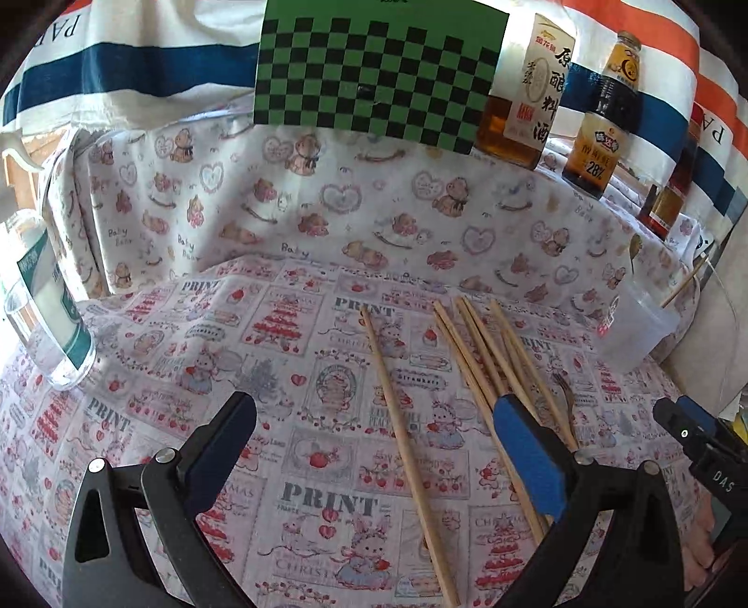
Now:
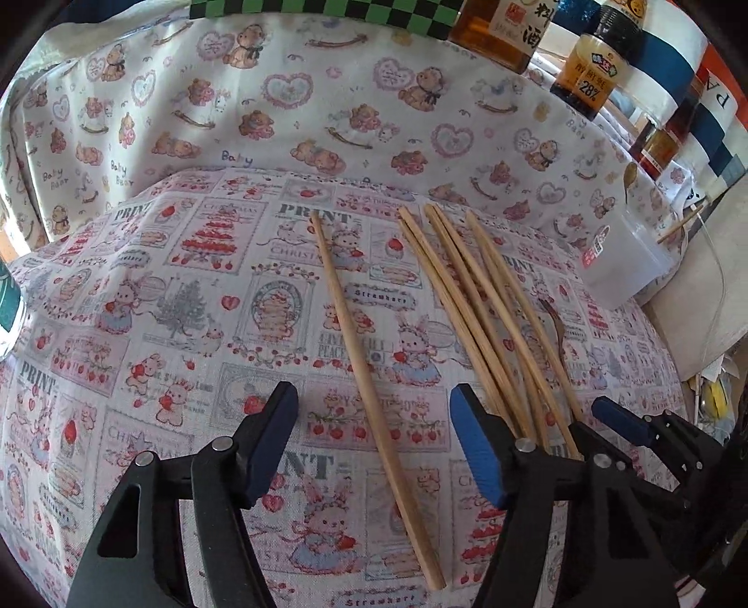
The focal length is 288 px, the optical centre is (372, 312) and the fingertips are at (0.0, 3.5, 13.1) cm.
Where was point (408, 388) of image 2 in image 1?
[438, 450]
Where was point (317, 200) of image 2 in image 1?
[365, 294]
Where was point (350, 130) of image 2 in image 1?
[393, 234]
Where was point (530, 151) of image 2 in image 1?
[545, 240]
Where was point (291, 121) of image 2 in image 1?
[343, 224]
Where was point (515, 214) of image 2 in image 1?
[535, 297]
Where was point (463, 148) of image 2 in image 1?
[487, 245]
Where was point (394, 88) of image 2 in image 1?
[428, 198]
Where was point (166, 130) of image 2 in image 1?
[233, 219]
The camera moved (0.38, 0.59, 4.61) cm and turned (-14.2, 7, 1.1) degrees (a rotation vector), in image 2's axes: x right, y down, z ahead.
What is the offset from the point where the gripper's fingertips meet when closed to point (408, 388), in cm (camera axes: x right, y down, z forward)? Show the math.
Same point in image 1: (438, 450)
Lens distortion: too large to triangulate
Depth ≈ 14.5 cm
Right of the camera = (x − centre x) × depth / focal length = (408 − 372) × 14.5 / 288 = 1.8 cm
Down from the camera = (y − centre y) × depth / focal length = (388 − 312) × 14.5 / 288 = 3.8 cm
Offset = (right, down, depth) − fingertips = (1.8, 3.8, 14.5) − (0.0, 3.5, 13.1) = (1.8, 0.3, 1.4) cm
Would closing now pinch that exact spot? maybe
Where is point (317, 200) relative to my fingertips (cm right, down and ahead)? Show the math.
Same point in image 1: (365, 294)
Lens distortion: too large to triangulate
Depth ≈ 21.1 cm
Right of the camera ≈ -4.3 cm
Down from the camera ≈ -8.8 cm
Offset = (right, down, depth) − fingertips = (-4.3, -8.8, 21.1) − (0.0, 3.5, 13.1) = (-4.3, -12.3, 8.0) cm
Would closing now pinch that exact spot? no
